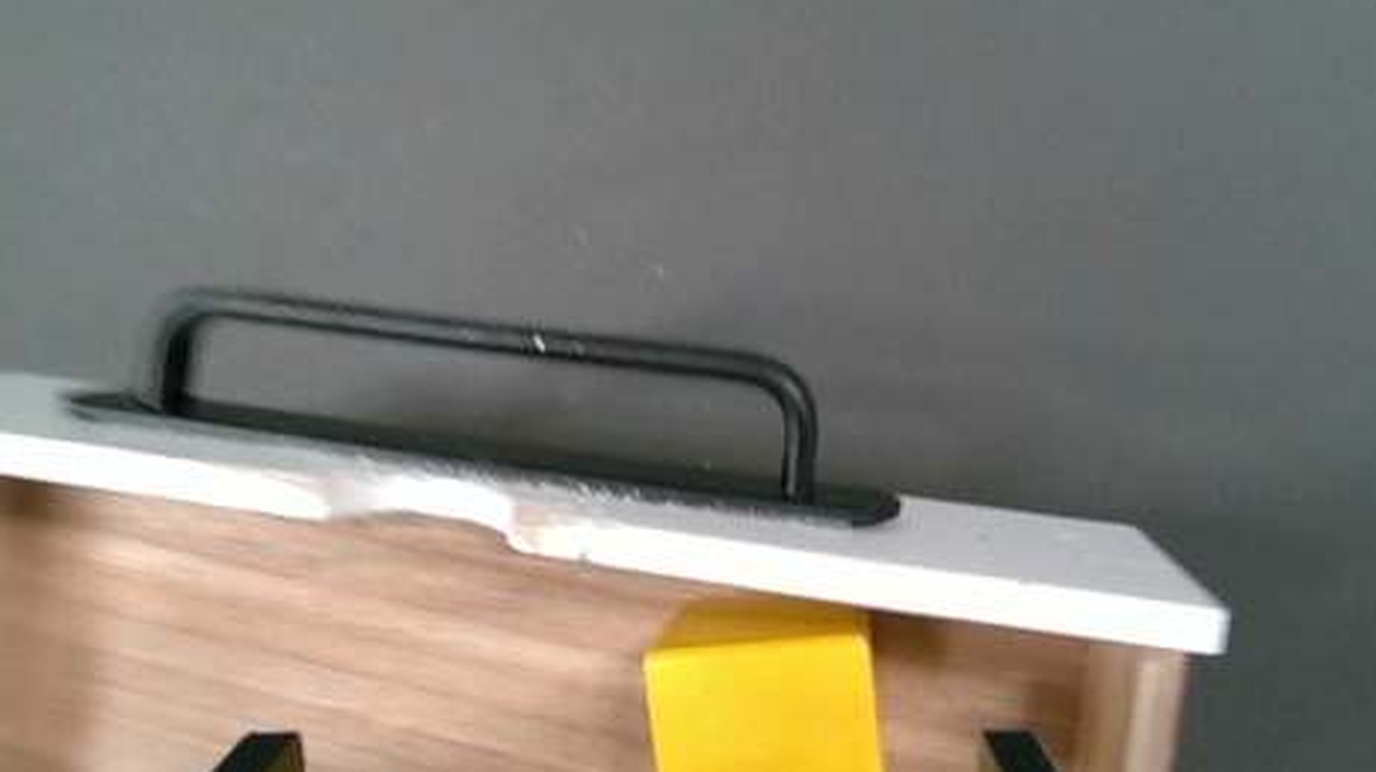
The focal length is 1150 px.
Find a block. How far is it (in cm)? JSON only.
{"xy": [761, 690], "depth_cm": 24.1}
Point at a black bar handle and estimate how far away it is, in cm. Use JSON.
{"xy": [164, 391], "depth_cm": 27.8}
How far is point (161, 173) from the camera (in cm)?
43.4
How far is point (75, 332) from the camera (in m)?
0.445
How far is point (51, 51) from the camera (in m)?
0.436
